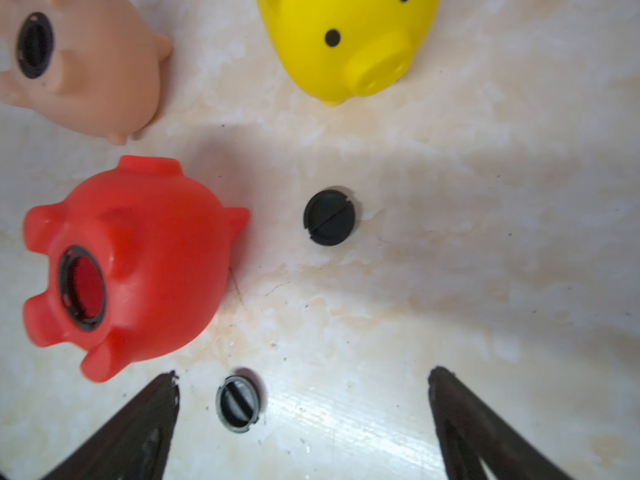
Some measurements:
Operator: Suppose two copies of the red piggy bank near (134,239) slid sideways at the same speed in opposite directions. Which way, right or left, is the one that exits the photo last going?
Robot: right
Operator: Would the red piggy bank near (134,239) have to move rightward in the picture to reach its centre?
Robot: yes
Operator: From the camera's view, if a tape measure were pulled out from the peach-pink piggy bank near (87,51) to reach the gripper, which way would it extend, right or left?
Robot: right
